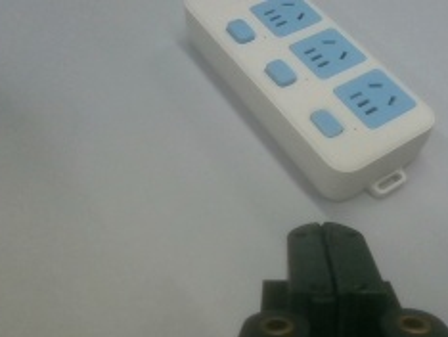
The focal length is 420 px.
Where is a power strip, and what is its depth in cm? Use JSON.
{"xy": [339, 113], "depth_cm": 22.0}
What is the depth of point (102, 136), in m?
0.242
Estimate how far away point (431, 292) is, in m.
0.207
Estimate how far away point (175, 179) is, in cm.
23.1
